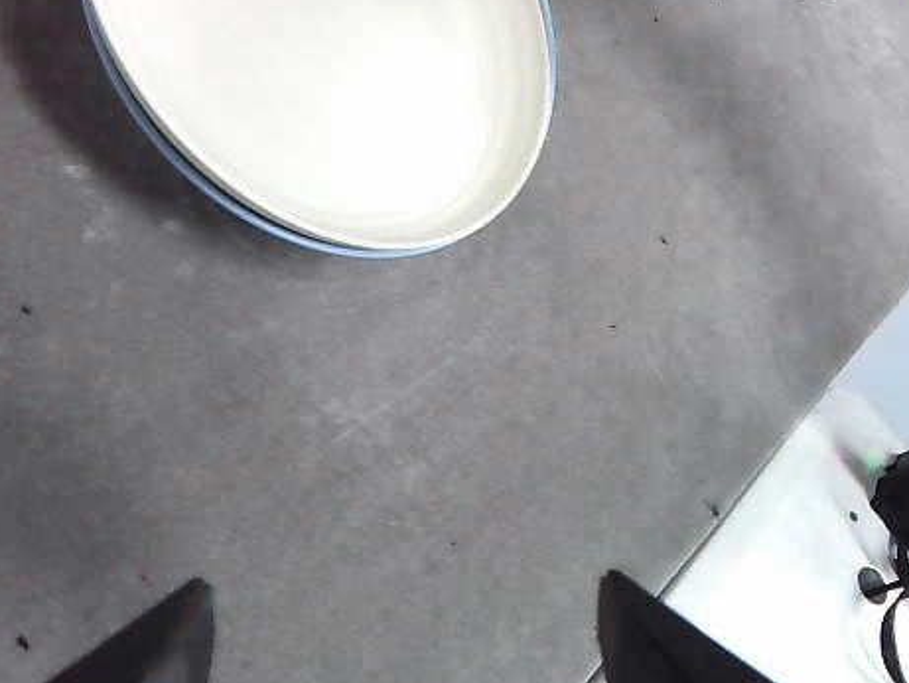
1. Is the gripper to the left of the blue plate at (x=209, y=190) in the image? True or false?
False.
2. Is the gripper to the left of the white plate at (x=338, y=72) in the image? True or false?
False.
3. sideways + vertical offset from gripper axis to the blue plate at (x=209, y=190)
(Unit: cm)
Left by 7.6 centimeters / up by 2.2 centimeters.
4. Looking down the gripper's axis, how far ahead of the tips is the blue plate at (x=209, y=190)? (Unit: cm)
About 23.8 centimeters.
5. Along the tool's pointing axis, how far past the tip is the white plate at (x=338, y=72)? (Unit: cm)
About 31.4 centimeters.
